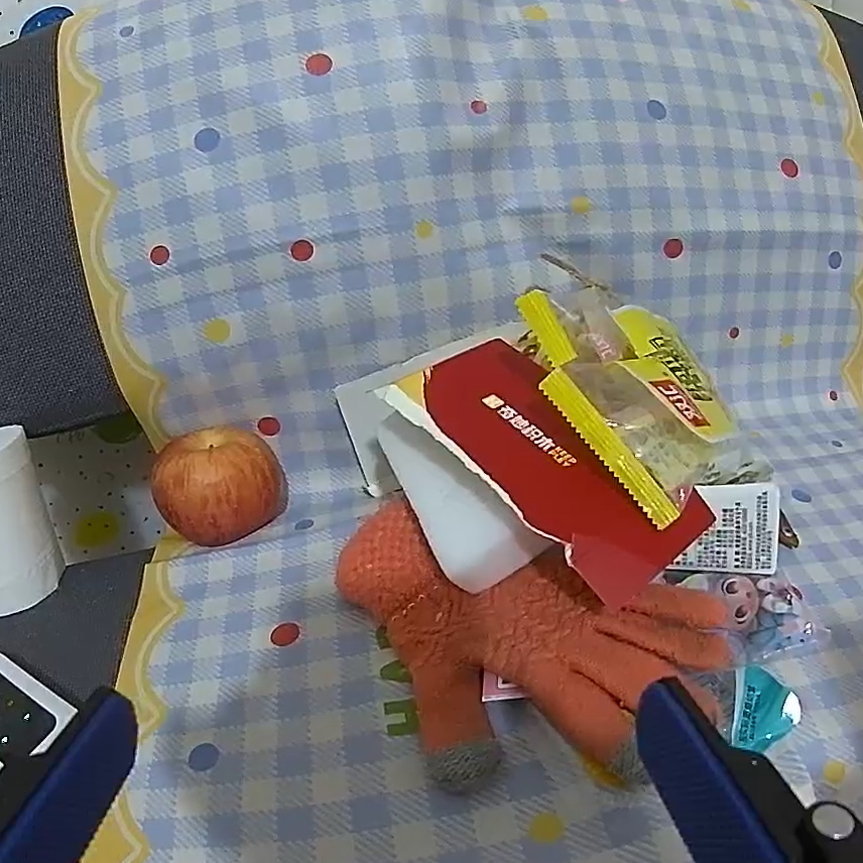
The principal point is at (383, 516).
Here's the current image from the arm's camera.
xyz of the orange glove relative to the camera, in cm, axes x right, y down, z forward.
7.7, 5.3, 22.4

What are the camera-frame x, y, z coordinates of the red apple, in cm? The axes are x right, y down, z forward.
-9.9, -2.4, 35.5

